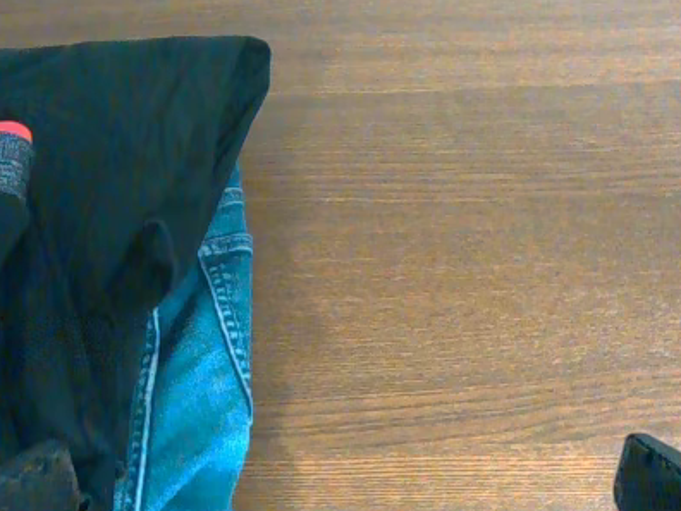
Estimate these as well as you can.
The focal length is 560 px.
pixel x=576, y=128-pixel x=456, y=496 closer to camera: pixel x=456, y=496
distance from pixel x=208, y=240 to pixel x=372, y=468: 0.179 m
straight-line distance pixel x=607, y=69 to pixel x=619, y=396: 0.270 m
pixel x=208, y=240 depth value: 0.374 m
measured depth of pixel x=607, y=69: 0.455 m
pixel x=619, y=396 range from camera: 0.339 m
